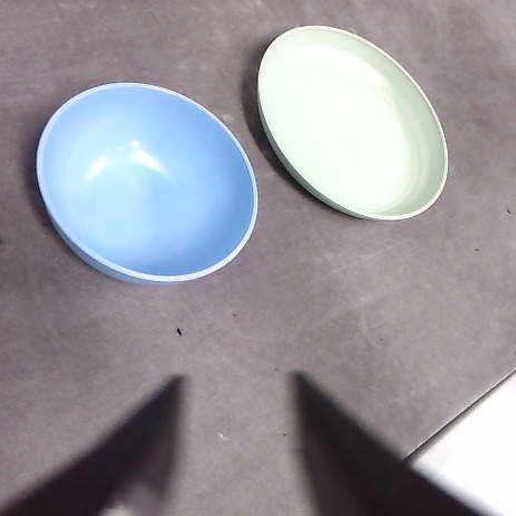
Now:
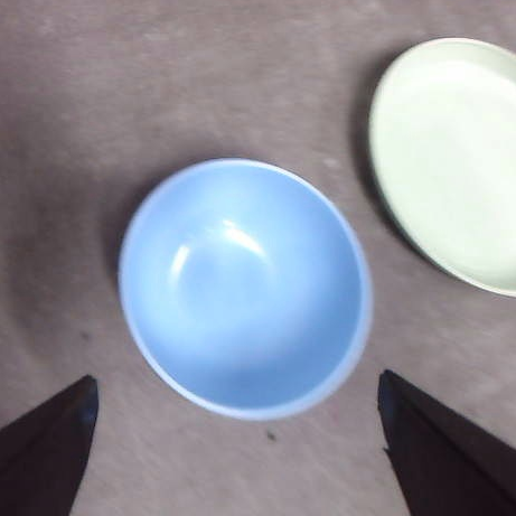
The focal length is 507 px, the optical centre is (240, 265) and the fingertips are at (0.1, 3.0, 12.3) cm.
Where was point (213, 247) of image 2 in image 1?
[122, 164]
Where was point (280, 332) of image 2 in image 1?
[181, 232]
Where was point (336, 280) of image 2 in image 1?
[230, 192]
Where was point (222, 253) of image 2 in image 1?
[130, 170]
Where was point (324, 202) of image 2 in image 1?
[219, 124]
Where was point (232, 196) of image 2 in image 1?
[138, 117]
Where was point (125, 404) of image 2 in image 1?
[42, 301]
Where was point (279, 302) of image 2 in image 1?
[181, 212]
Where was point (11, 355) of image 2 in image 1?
out of view
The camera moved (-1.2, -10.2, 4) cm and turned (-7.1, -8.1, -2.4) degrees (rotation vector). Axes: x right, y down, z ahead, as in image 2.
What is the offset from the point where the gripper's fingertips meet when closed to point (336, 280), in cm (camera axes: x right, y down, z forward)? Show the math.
In image 1: (230, 192)
Lens distortion: small
Corrected for the turn = (230, 192) rotated by (7.1, 8.1, 2.4) degrees = (307, 127)
Disparity in y = 127 - 280 = -153 px
Pixels from centre = 127 - 265 = -138 px
Depth = (focal length · move down - pixels from centre · move ahead) / disparity = (507 · (-10.2) - (-138) · 4) / (-153) = (-5171.4 - (-552)) / (-153) = -4619.4 / (-153) = 30.2 cm
Right of the camera = (x - centre x) · depth / focal length = (336 - 240) · 30.2 / 507 = 5.7 cm
Down from the camera = (y - centre y) · depth / focal length = (280 - 265) · 30.2 / 507 = 0.9 cm
From the fingertips = (right, down, depth) - fingertips = (5.7, 0.9, 30.2) - (0.1, 3.0, 12.3) = (5.6, -2.1, 17.9) cm
Would the fingertips close on that exact spot? no
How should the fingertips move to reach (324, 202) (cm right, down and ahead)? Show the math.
In image 1: (219, 124)
Lens distortion: small
Corrected for the turn = (219, 124) rotated by (7.1, 8.1, 2.4) degrees = (299, 53)
Disparity in y = 53 - 202 = -149 px
Pixels from centre = 53 - 265 = -212 px
Depth = (focal length · move down - pixels from centre · move ahead) / disparity = (507 · (-10.2) - (-212) · 4) / (-149) = (-5171.4 - (-848)) / (-149) = -4323.4 / (-149) = 29.0 cm
Right of the camera = (x - centre x) · depth / focal length = (324 - 240) · 29.0 / 507 = 4.8 cm
Down from the camera = (y - centre y) · depth / focal length = (202 - 265) · 29.0 / 507 = -3.6 cm
From the fingertips = (right, down, depth) - fingertips = (4.8, -3.6, 29.0) - (0.1, 3.0, 12.3) = (4.7, -6.6, 16.7) cm
Would the fingertips close on that exact spot? no
